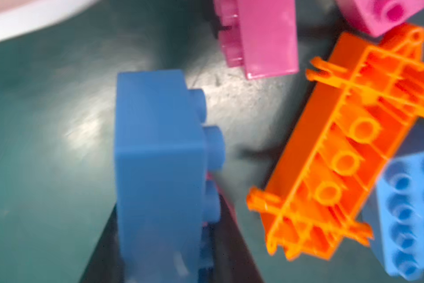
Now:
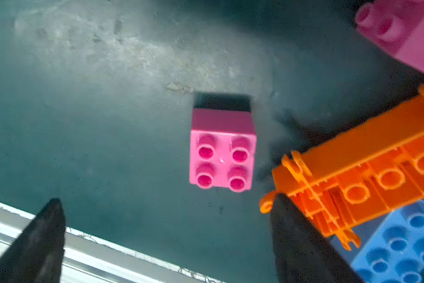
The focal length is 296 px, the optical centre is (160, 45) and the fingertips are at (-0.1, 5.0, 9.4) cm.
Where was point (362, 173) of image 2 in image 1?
[319, 172]
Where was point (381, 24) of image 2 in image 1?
[234, 54]
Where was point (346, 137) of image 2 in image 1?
[291, 144]
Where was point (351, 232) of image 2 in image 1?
[356, 226]
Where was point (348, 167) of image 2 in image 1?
[299, 177]
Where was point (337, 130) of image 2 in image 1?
[284, 139]
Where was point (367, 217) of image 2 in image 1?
[355, 205]
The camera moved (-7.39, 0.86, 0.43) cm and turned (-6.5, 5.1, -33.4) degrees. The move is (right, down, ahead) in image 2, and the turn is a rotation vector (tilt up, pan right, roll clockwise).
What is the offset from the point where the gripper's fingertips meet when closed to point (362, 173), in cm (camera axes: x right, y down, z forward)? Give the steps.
Same point in image 1: (319, 172)
Lens distortion: small
With the camera's turn undone = (319, 172) rotated by (6.5, -5.1, 33.4) degrees = (203, 185)
Shift in x = 203 − 362 = -159 px
Pixels from centre = 203 − 160 = 43 px
Depth = (focal length × move right − pixels from centre × move ahead) ÷ shift = (296 × (-7.39) − 43 × 0.43) ÷ (-159) = (-2187.44 − 18.49) ÷ (-159) = -2205.93 ÷ (-159) = 13.9 cm
Right of the camera ≈ 9.5 cm
Down from the camera ≈ 5.7 cm
Offset = (right, down, depth) − fingertips = (9.5, 5.7, 13.9) − (-0.1, 5.0, 9.4) = (9.6, 0.7, 4.5) cm
Between the fingers? no
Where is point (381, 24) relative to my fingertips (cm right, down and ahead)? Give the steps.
Same point in image 1: (234, 54)
Lens distortion: small
With the camera's turn undone = (234, 54) rotated by (6.5, -5.1, 33.4) degrees = (200, 53)
Shift in x = 200 − 381 = -181 px
Pixels from centre = 200 − 160 = 40 px
Depth = (focal length × move right − pixels from centre × move ahead) ÷ shift = (296 × (-7.39) − 40 × 0.43) ÷ (-181) = (-2187.44 − 17.2) ÷ (-181) = -2204.64 ÷ (-181) = 12.2 cm
Right of the camera = (x − centre x) × depth ÷ focal length = (381 − 160) × 12.2 ÷ 296 = 9.1 cm
Down from the camera = (y − centre y) × depth ÷ focal length = (24 − 45) × 12.2 ÷ 296 = -0.9 cm
Offset = (right, down, depth) − fingertips = (9.1, -0.9, 12.2) − (-0.1, 5.0, 9.4) = (9.2, -5.9, 2.8) cm
Between the fingers? no
